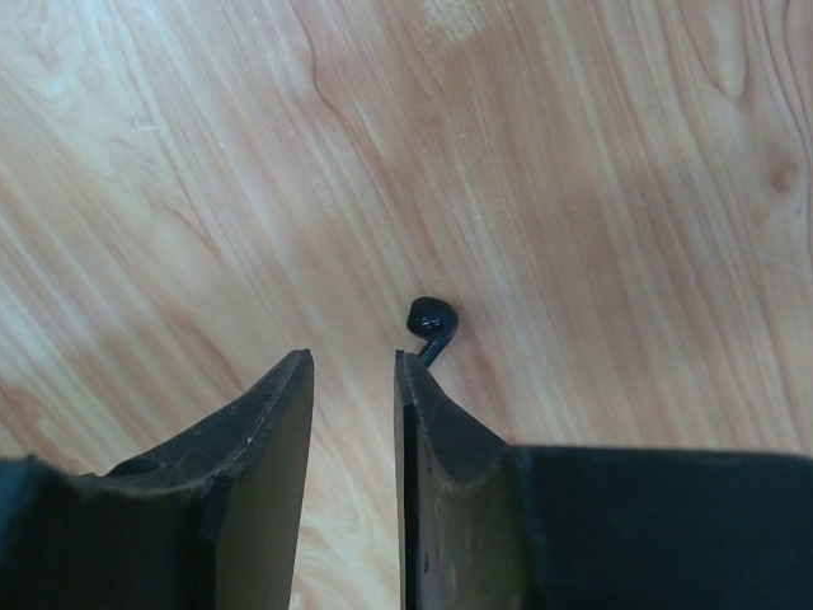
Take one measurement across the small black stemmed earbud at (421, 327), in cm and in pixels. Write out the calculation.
Physical size ≈ 1.7 cm
Edge pixels: (407, 320), (449, 341)
Size in pixels = √((449 − 407)² + (341 − 320)²) = 47 px
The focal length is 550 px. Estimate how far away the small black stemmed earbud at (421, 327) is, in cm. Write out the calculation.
Distance from the camera = focal length × physical size ÷ size in pixels = 550 × 1.7 ÷ 47 = 19.9 cm
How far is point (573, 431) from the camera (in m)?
0.212
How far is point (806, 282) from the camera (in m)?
0.183
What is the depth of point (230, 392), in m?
0.221
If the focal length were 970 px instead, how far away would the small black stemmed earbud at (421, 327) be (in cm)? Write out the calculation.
Distance from the camera = focal length × physical size ÷ size in pixels = 970 × 1.7 ÷ 47 = 35.1 cm
